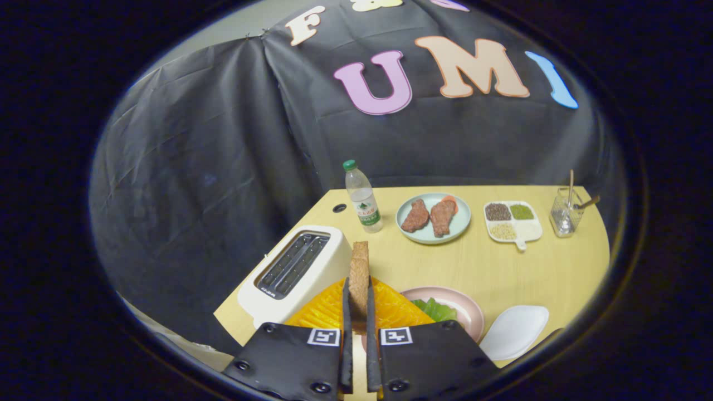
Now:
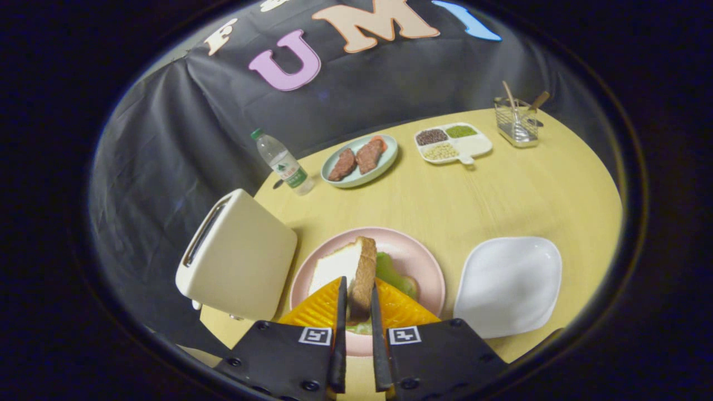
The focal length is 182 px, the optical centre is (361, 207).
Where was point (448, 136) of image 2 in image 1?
[511, 215]
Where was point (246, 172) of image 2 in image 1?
[305, 183]
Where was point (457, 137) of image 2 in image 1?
[518, 219]
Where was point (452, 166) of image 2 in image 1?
[508, 245]
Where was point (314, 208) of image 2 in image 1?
[383, 253]
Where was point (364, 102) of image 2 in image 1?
[443, 151]
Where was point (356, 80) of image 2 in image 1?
[443, 128]
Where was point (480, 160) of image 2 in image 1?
[530, 244]
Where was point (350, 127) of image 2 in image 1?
[421, 171]
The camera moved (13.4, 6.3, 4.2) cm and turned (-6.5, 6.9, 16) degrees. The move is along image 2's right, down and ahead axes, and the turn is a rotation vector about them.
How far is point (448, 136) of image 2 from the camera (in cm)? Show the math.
In image 1: (511, 215)
Lens distortion: too large to triangulate
Depth by eye ≈ 35.6 cm
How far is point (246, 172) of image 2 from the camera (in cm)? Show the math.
In image 1: (305, 183)
Lens distortion: too large to triangulate
Depth by eye ≈ 75.8 cm
